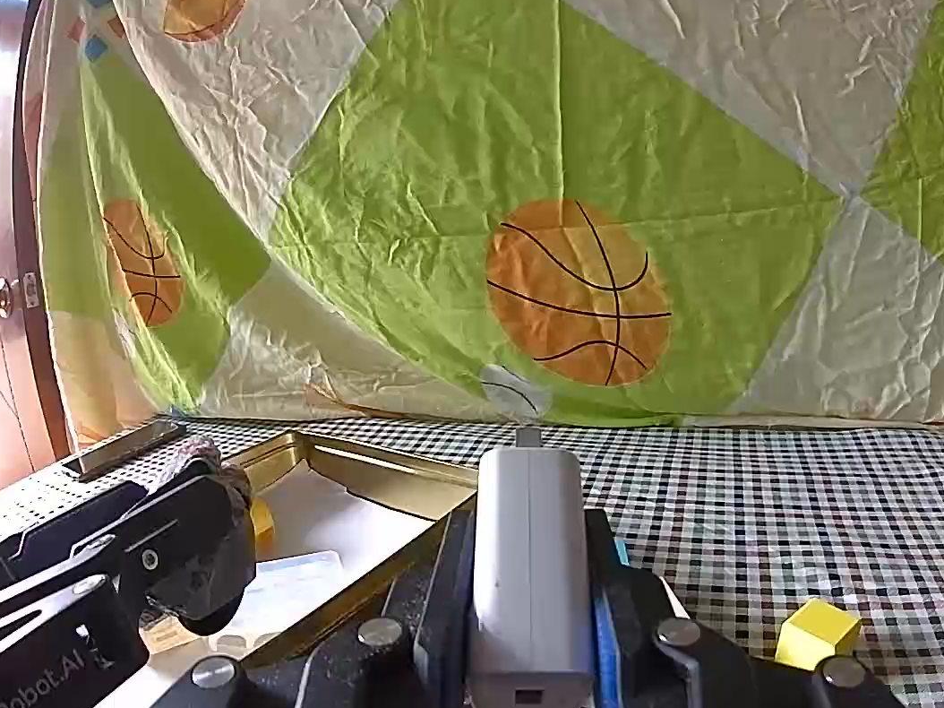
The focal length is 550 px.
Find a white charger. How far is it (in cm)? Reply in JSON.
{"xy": [533, 661], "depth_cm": 8.1}
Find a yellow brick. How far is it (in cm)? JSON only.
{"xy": [821, 629], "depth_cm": 19.0}
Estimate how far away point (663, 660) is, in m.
0.071
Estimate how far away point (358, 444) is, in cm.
37.7
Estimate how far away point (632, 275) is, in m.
0.441
